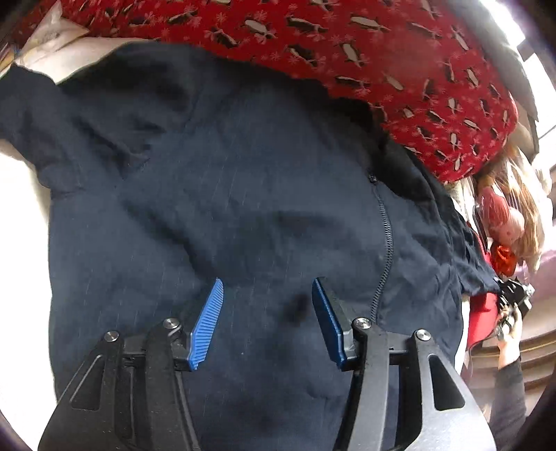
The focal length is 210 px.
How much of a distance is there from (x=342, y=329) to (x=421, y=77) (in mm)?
362

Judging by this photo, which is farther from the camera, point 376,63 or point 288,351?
point 376,63

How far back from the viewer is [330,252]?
144mm

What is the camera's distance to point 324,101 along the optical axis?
0.677 ft

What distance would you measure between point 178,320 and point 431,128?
17.80 inches

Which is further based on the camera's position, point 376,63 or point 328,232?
point 376,63

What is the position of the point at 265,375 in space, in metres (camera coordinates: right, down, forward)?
(-0.002, 0.084, 0.101)

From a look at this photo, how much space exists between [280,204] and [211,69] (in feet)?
0.470

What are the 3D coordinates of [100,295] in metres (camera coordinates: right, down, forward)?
(-0.089, 0.035, 0.082)

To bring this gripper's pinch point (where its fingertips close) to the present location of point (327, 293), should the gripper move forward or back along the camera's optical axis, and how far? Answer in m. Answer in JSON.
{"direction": "back", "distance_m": 0.032}

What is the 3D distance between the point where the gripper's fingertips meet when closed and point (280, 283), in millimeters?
10

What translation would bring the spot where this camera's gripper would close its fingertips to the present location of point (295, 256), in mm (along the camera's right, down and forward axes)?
(16, -17, 2)

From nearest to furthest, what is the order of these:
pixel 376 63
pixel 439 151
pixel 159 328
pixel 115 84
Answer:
pixel 159 328 < pixel 115 84 < pixel 376 63 < pixel 439 151

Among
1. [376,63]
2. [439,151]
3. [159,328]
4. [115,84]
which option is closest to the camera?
[159,328]

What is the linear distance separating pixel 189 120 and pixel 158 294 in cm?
11.8

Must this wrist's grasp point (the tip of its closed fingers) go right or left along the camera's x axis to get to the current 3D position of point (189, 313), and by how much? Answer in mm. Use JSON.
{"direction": "left", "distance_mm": 34}

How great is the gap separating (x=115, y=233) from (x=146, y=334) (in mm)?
60

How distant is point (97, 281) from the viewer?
83mm

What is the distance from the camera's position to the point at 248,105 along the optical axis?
0.159m

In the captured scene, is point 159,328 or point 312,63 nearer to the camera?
point 159,328

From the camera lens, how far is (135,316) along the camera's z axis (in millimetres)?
88

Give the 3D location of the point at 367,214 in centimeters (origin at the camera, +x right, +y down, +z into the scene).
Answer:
(8.4, -1.2, 17.0)

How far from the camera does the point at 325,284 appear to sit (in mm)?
106

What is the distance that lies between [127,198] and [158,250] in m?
0.037

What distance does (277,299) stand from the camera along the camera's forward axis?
0.394 ft

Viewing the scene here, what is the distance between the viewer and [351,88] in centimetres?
25.9

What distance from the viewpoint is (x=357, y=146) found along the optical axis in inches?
7.99
